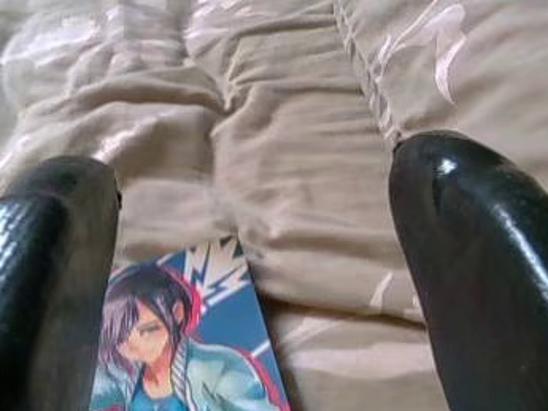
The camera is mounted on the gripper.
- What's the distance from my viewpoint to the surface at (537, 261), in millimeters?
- around 65 mm
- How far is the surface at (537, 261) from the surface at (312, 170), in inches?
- around 12.6 in
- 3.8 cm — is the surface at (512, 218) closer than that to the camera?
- nope
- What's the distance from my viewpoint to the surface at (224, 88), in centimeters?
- around 45.1 cm
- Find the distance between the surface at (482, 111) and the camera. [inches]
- around 11.7 in
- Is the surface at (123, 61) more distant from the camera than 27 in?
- nope
